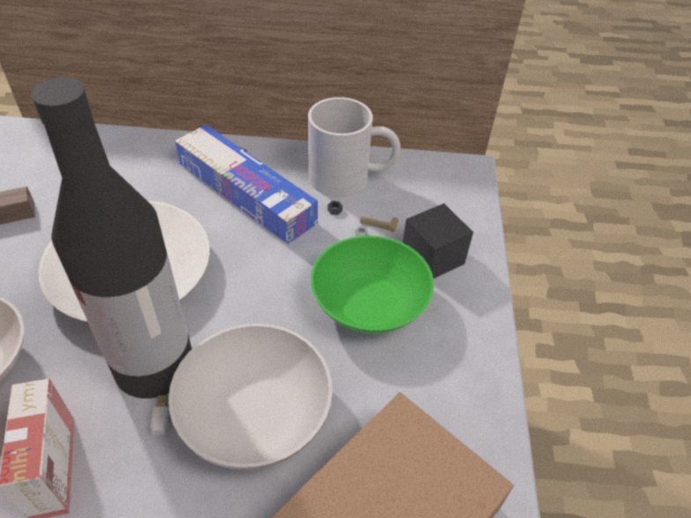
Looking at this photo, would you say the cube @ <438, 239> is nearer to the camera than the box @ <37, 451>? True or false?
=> false
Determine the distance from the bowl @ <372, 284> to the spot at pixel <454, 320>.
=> About 95mm.
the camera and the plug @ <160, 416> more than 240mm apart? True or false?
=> true
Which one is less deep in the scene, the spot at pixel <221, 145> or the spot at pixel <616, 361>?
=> The spot at pixel <221, 145>.
